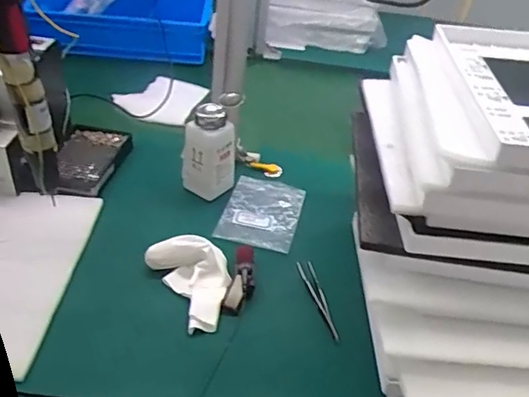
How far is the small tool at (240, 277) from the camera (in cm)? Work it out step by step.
Edges: (251, 246), (233, 314)
Actual size parallel to the image plane ≈ 7.8 cm
Size in pixels = sqrt((251 - 233)^2 + (314 - 246)^2) = 70 px
Focal length ≈ 540 px
Distance from the camera = focal length * actual size / size in pixels = 540 * 7.8 / 70 = 60.2 cm
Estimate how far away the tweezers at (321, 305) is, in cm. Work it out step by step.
Edges: (300, 262), (336, 341)
Actual size parallel to the image plane ≈ 9.6 cm
Size in pixels = sqrt((336 - 300)^2 + (341 - 262)^2) = 87 px
Distance from the camera = focal length * actual size / size in pixels = 540 * 9.6 / 87 = 59.6 cm
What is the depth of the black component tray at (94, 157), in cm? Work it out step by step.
Edges: (57, 153), (129, 153)
Actual size parallel to the image plane ≈ 10.0 cm
Size in pixels = 129 - 57 = 72 px
Distance from the camera = focal length * actual size / size in pixels = 540 * 10.0 / 72 = 75.0 cm
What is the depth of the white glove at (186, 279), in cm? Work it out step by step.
Edges: (160, 241), (215, 331)
Actual size parallel to the image plane ≈ 11.5 cm
Size in pixels = sqrt((215 - 160)^2 + (331 - 241)^2) = 105 px
Distance from the camera = focal length * actual size / size in pixels = 540 * 11.5 / 105 = 59.1 cm
